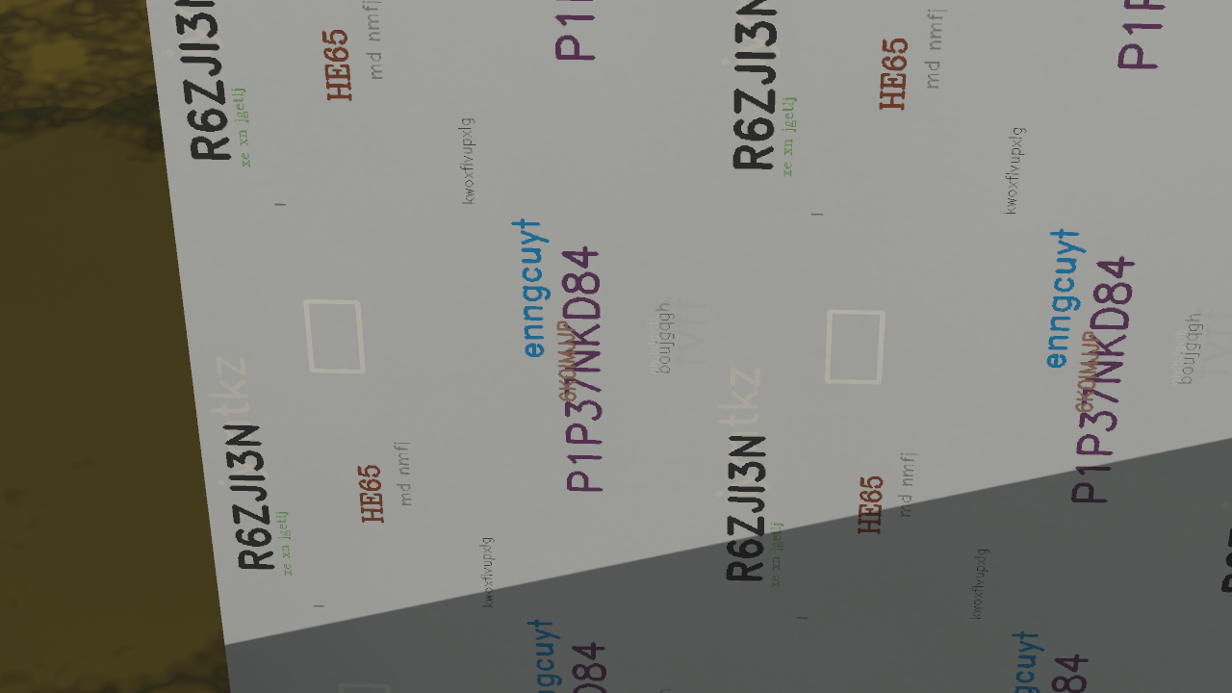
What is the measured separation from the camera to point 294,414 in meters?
0.321

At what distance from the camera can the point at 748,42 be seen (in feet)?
0.950

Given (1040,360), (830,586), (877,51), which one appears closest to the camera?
(877,51)

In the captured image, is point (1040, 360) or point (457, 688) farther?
point (457, 688)

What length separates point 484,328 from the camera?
312mm

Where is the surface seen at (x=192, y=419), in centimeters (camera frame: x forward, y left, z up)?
(59.4, 8.6, -1.5)

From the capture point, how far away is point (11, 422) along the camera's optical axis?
59.3 cm

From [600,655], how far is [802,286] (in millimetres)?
58

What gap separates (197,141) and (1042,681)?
0.384ft

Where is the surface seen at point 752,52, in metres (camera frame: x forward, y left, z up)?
(0.290, -0.014, 0.029)

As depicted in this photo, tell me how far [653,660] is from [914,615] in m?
0.031

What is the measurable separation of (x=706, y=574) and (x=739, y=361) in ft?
0.100

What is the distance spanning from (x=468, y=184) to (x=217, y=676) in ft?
0.820

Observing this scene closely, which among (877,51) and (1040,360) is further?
(1040,360)

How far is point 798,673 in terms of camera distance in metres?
0.340

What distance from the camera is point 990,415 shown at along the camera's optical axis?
31.6 centimetres

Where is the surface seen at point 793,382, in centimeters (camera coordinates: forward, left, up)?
(31.5, -1.9, -0.4)

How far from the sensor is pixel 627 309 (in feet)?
1.017

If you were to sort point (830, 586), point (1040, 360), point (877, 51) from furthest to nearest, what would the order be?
point (830, 586) > point (1040, 360) > point (877, 51)

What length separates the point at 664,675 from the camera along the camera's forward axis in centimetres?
34.1

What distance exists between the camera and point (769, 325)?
310 millimetres

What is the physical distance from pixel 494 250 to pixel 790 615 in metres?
0.060
